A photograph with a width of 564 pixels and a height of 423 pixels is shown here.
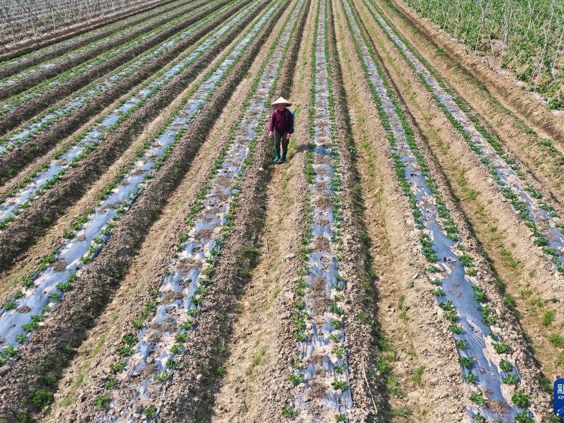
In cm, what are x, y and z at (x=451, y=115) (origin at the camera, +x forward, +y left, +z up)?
(1665, -803, 455)

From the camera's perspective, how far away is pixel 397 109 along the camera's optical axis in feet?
56.8

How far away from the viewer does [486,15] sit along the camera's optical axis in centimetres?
2672

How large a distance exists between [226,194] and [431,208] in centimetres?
652

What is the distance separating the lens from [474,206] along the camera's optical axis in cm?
1170

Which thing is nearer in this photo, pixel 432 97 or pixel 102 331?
pixel 102 331

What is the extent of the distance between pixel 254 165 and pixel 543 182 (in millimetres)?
10396

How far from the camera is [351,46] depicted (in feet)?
91.8

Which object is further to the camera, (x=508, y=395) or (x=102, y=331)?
(x=102, y=331)

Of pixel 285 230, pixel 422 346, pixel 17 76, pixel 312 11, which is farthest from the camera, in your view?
pixel 312 11

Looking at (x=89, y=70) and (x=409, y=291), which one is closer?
(x=409, y=291)

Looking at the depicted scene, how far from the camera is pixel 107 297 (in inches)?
334

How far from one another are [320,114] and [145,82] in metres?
11.4

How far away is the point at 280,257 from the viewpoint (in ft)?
31.5

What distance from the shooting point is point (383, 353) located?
7419 mm

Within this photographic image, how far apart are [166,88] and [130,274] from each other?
14204 mm

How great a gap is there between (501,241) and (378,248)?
140 inches

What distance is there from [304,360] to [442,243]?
5195 mm

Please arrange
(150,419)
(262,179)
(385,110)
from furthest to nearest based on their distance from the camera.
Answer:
(385,110) → (262,179) → (150,419)

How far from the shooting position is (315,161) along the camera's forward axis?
43.9 ft

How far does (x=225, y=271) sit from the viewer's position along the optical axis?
899 centimetres

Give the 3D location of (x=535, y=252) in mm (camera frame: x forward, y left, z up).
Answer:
(9355, -6680, -1065)

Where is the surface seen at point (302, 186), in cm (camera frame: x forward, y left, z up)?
(1200, -69, 86)
